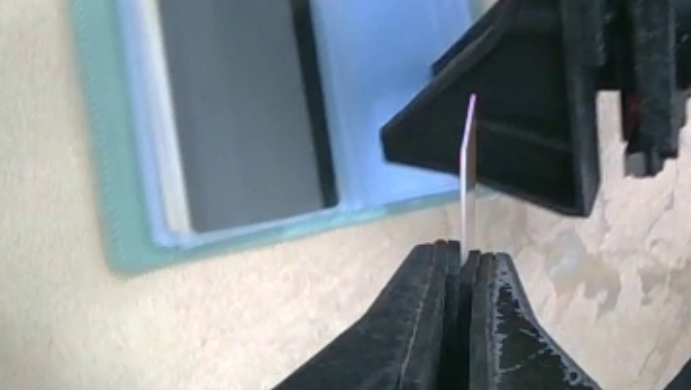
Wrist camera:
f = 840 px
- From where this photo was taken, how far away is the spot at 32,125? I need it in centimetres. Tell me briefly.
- Measured from the camera, the spot at 32,125 is 29.0 centimetres away.
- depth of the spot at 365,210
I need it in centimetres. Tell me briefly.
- The depth of the spot at 365,210 is 33.2 centimetres.
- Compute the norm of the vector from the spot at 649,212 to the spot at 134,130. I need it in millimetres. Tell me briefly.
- Taking depth into account, the spot at 649,212 and the spot at 134,130 are 238 millimetres apart.
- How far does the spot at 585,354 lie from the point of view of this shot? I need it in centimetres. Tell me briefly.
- In this image, the depth of the spot at 585,354 is roughly 37.5 centimetres.
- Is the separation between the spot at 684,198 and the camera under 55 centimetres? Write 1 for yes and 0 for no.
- 1
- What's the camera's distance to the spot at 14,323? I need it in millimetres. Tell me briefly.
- The distance from the camera to the spot at 14,323 is 288 millimetres.
